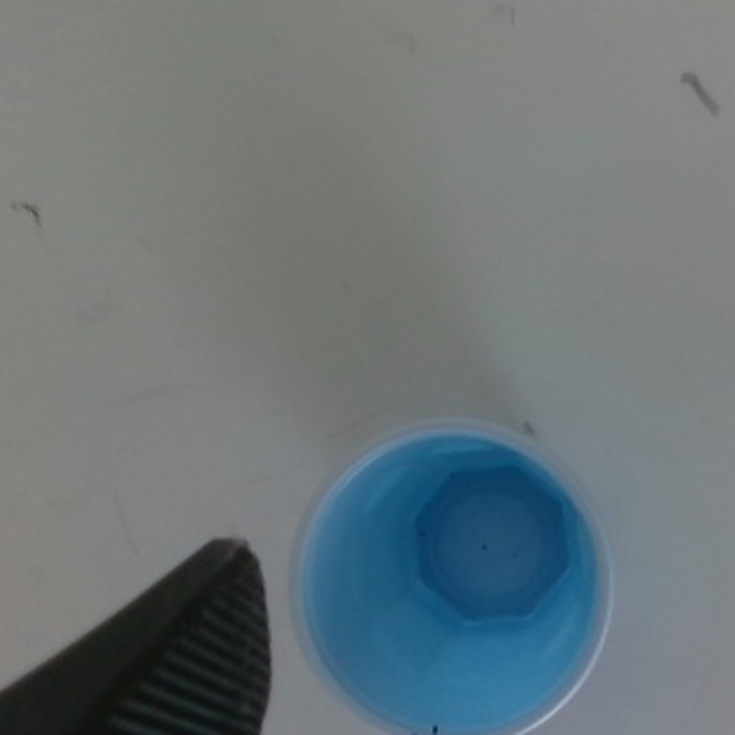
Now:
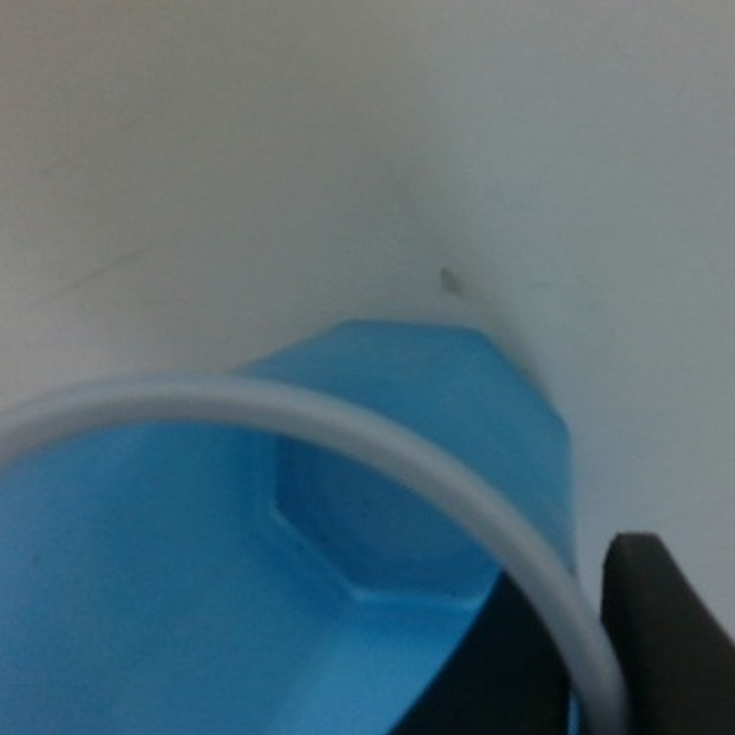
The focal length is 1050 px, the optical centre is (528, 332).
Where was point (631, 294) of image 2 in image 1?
[636, 438]
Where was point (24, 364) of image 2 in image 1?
[296, 481]
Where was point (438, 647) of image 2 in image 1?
on the gripper
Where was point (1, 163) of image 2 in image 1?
[299, 369]
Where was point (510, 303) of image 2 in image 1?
[570, 443]
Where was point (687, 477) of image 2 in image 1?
[670, 545]
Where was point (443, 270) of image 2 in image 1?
[533, 425]
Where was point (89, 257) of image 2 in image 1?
[341, 419]
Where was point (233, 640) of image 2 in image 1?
[416, 622]
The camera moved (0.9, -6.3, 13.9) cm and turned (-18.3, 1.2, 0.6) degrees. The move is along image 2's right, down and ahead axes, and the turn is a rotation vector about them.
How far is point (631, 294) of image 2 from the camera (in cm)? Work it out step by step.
Same point in image 1: (636, 438)
Lens distortion: small
With the camera's turn undone = (636, 438) rotated by (18.3, -1.2, -0.6) degrees = (615, 98)
Parallax in y = 98 - 294 = -196 px
Pixels from centre = 98 - 332 = -234 px
Depth = (focal length * move down - pixels from centre * move ahead) / parallax = (1050 * (-6.3) - (-234) * 13.9) / (-196) = (-6615 - (-3252.6)) / (-196) = -3362.4 / (-196) = 17.2 cm
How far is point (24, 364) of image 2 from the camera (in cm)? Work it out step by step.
Same point in image 1: (296, 481)
Lens distortion: small
With the camera's turn undone = (296, 481) rotated by (18.3, -1.2, -0.6) degrees = (271, 145)
Parallax in x = 271 - 24 = 247 px
Pixels from centre = 271 - 528 = -257 px
Depth = (focal length * move right - pixels from centre * move ahead) / parallax = (1050 * 0.9 - (-257) * 13.9) / 247 = (945 - (-3572.3)) / 247 = 4517.3 / 247 = 18.3 cm
